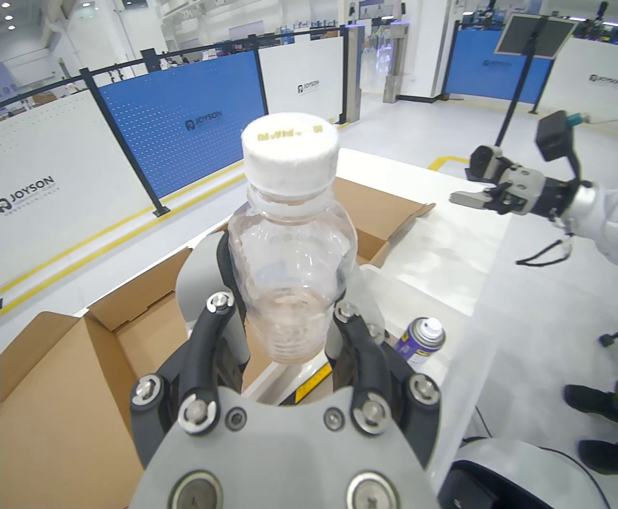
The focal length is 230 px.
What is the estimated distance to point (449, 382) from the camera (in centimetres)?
32.1

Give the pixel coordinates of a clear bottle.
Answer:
[289, 261]

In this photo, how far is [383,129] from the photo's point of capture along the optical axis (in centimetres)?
311.8

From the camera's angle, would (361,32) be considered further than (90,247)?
Yes

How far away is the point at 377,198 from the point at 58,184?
2.183 meters

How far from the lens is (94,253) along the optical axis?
1.855 m

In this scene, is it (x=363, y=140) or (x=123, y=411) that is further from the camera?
(x=363, y=140)

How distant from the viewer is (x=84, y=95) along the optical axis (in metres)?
1.455

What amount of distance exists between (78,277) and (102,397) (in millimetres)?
1973

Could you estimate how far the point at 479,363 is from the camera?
0.859ft

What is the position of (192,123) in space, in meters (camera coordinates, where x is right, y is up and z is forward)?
(-0.912, 1.219, 2.062)

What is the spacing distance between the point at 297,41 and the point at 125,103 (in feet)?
6.586

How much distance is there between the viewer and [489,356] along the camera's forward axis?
0.261 m

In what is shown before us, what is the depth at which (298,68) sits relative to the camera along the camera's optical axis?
2.618 metres

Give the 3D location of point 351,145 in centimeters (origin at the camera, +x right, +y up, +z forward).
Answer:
(73.5, 139.2, 285.6)

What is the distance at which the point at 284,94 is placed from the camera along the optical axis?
2647 millimetres

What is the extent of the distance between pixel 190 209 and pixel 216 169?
0.574 metres

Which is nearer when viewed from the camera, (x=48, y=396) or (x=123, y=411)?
(x=123, y=411)
